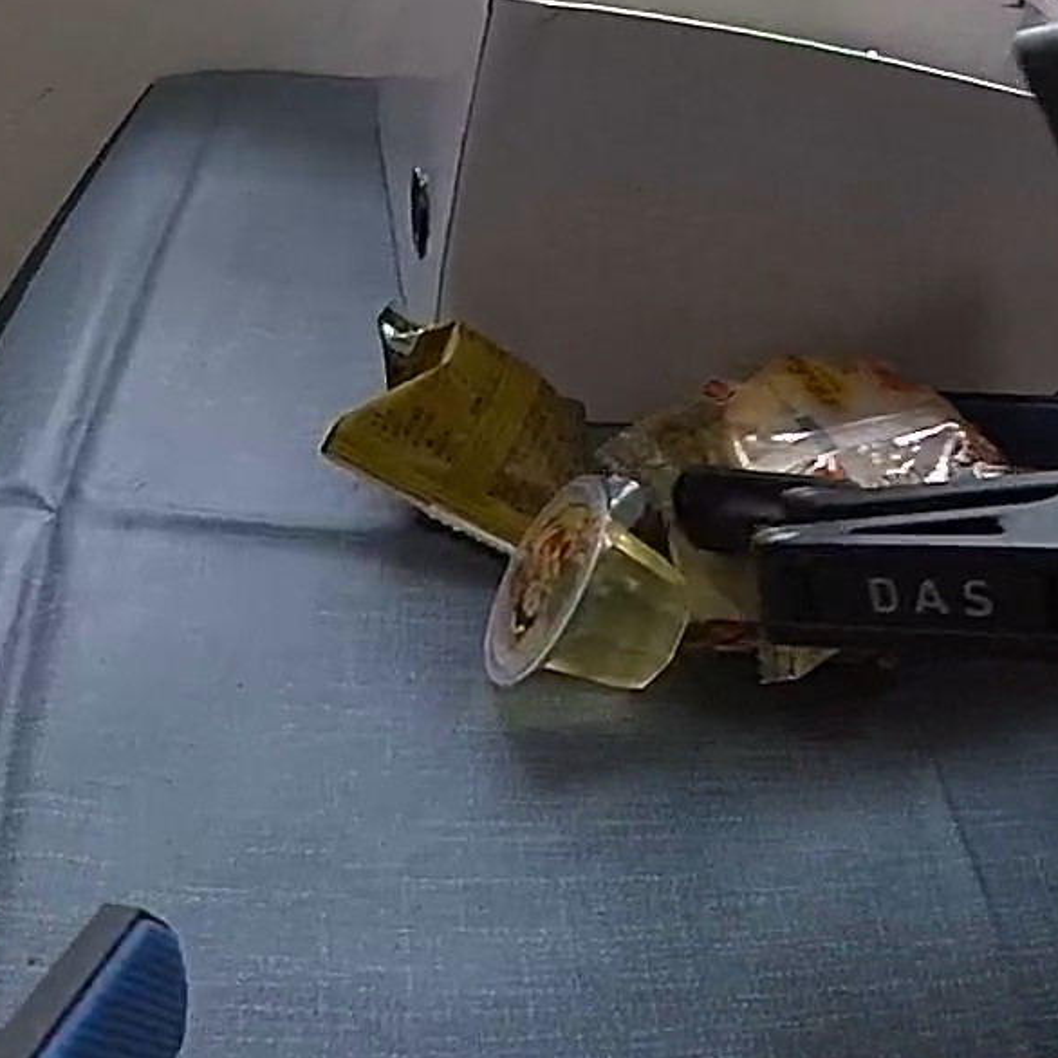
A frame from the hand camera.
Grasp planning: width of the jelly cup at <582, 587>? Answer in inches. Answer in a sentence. In reality, the jelly cup at <582, 587> is 1.5 inches wide.
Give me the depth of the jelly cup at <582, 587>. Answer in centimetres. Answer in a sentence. The jelly cup at <582, 587> is at a depth of 22.1 centimetres.
